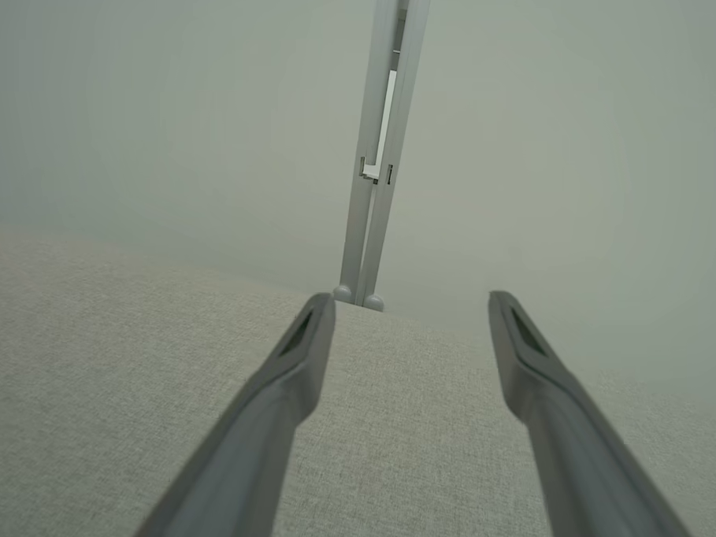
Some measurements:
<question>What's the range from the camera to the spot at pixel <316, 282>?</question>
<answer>84.0 cm.</answer>
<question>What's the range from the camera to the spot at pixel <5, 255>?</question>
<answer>48.4 cm.</answer>
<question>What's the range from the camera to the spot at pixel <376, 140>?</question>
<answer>70.5 cm.</answer>
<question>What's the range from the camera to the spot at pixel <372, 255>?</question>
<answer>78.1 cm.</answer>
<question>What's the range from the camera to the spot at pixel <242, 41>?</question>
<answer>70.2 cm.</answer>
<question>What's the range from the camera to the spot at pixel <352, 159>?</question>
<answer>72.8 cm.</answer>
